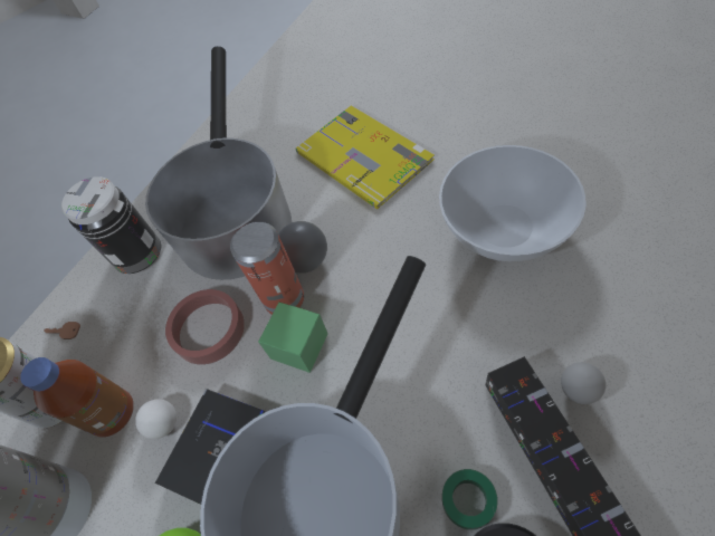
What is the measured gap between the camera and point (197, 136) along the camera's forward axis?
2.777 ft

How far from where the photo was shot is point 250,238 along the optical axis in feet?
1.791

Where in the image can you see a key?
(66,331)

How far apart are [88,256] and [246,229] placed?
1.073ft

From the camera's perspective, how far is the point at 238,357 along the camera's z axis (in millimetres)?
622

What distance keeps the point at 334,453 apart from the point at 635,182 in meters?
0.520

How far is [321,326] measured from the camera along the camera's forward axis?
59.3 cm

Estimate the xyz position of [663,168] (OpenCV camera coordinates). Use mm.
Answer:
(410, -134, 688)

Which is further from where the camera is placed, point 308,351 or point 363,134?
point 363,134

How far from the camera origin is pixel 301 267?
636 millimetres

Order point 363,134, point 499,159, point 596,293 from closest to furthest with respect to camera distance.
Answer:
point 596,293
point 499,159
point 363,134

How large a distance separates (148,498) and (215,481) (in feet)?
0.449

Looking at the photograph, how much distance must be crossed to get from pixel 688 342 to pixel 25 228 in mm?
2288

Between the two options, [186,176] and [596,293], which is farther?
[186,176]

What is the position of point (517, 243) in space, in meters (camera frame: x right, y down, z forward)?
(0.203, -0.030, 0.651)

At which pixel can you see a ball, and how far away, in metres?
(583, 383), 0.511 metres

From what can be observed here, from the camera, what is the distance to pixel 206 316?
2.163 feet

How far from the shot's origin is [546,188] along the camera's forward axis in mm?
662

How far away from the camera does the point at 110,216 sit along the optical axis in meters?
0.622
